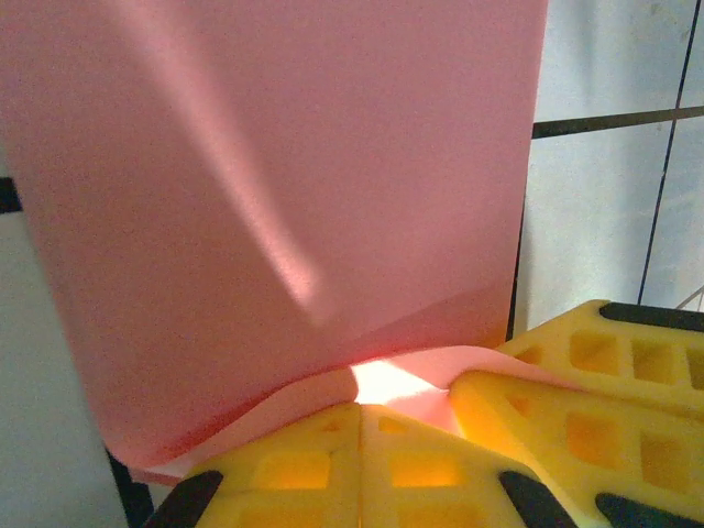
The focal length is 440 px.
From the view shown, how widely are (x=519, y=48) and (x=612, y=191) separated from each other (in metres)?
0.07

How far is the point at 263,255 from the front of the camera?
0.07 m

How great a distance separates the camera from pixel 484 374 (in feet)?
0.33

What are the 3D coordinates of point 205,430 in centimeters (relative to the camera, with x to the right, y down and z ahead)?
(-2.4, 2.7, 7.2)

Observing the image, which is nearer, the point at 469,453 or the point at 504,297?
the point at 469,453

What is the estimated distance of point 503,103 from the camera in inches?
3.89

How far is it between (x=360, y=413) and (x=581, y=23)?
110 mm

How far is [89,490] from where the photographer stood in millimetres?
63

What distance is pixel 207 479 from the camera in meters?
0.06

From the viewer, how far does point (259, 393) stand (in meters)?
0.08

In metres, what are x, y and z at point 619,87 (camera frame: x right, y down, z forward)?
(0.082, -0.055, 0.131)

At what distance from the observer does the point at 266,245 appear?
0.07 metres

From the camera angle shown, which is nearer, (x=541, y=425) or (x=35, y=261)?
(x=35, y=261)

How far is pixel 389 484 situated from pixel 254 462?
21 mm

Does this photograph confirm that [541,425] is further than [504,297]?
No

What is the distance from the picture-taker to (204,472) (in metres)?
0.06

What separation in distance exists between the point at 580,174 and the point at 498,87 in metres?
0.05
